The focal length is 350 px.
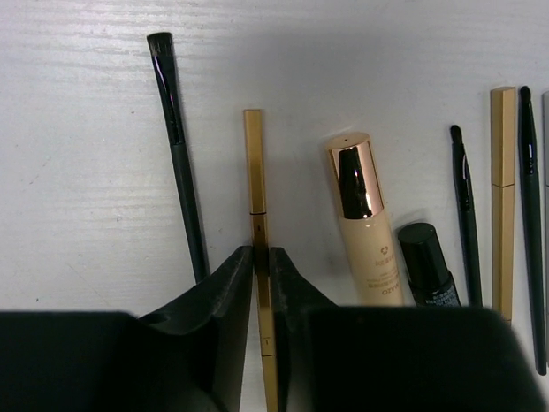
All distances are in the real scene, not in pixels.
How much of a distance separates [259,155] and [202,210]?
0.03 m

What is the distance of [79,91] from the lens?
120 millimetres

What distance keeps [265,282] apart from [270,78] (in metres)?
0.08

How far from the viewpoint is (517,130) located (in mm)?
141

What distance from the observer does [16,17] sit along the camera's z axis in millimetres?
111

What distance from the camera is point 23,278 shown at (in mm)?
142

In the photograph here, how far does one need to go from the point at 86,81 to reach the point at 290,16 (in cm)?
7.4

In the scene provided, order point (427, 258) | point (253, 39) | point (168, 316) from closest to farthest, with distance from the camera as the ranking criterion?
1. point (168, 316)
2. point (253, 39)
3. point (427, 258)

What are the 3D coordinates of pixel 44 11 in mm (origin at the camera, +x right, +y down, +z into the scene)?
(-74, -63, 111)

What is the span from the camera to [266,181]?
0.453 feet

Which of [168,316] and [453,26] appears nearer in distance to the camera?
[168,316]

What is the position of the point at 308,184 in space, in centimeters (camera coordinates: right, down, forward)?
(1.4, -0.9, 14.0)

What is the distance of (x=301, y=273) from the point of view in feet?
0.51

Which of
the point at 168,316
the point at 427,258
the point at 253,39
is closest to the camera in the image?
the point at 168,316

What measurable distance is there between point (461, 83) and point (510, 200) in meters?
0.06

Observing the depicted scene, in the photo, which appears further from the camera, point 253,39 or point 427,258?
point 427,258

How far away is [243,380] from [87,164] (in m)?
0.13

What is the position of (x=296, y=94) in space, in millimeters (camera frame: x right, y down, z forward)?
(8, -41, 128)

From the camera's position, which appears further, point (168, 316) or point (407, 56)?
point (407, 56)

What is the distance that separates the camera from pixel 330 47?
12.3 cm

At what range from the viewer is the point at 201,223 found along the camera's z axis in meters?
0.14

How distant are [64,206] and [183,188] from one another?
0.05 meters

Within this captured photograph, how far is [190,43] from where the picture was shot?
0.12 meters
